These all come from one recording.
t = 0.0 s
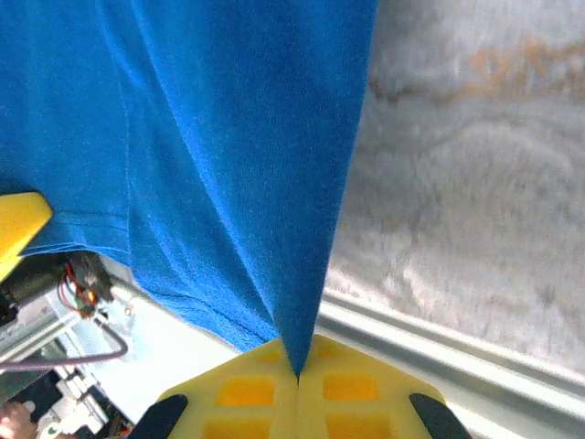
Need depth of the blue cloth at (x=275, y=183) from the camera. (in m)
approx. 0.105 m
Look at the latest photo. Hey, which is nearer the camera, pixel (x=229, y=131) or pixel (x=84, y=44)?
pixel (x=229, y=131)
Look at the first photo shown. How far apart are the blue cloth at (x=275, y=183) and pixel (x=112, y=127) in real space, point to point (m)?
approx. 0.107 m
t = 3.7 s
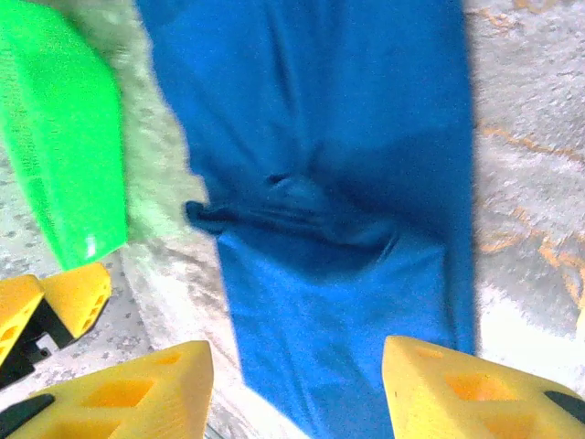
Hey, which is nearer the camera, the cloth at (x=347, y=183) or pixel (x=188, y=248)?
the cloth at (x=347, y=183)
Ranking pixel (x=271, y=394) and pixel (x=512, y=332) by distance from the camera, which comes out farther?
pixel (x=271, y=394)
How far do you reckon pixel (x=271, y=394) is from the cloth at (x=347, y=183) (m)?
approx. 0.234 m
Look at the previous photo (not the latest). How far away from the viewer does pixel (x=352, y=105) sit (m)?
approx. 0.095 m
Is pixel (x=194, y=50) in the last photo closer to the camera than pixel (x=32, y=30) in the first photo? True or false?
false
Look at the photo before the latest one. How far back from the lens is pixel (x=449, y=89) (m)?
approx. 0.087 m
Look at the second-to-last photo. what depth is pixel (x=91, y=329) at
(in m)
approx. 0.570 m
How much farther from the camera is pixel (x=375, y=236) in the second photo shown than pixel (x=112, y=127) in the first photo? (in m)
0.026 m
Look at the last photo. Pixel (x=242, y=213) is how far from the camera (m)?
approx. 0.277 m
